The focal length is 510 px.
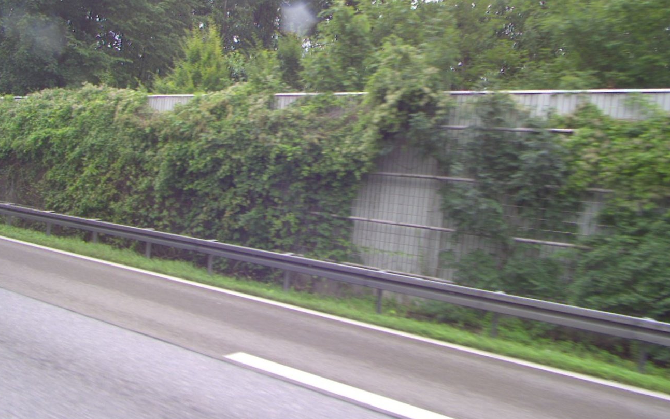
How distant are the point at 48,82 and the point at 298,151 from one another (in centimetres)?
1567

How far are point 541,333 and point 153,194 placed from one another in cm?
1003

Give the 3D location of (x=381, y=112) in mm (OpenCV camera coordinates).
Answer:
(910, -1861, 10350)

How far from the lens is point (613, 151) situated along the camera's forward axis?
30.5ft

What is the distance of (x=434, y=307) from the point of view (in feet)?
32.9

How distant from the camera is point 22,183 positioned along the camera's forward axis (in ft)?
54.8

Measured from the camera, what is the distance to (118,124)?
14505 mm

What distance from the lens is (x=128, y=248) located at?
1473 centimetres

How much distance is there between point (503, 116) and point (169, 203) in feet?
28.0

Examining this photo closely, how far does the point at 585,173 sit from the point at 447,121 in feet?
8.47

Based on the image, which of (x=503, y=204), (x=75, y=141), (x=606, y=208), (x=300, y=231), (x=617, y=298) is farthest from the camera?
(x=75, y=141)

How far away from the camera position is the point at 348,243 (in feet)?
38.0

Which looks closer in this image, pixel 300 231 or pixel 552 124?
pixel 552 124

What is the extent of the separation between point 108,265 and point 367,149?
5978 mm

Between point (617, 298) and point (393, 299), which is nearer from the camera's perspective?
point (617, 298)

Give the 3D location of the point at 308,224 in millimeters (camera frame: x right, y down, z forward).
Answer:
(-674, 344, 12416)

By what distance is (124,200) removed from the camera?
47.3 feet

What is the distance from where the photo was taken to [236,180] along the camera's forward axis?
40.9 feet

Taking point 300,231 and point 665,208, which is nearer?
point 665,208

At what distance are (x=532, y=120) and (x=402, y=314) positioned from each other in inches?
173

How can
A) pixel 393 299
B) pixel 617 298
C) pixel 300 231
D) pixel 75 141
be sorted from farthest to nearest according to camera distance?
pixel 75 141
pixel 300 231
pixel 393 299
pixel 617 298

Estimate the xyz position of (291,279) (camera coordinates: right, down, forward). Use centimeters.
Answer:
(-109, 166, 1256)

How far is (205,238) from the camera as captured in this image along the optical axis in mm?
13163
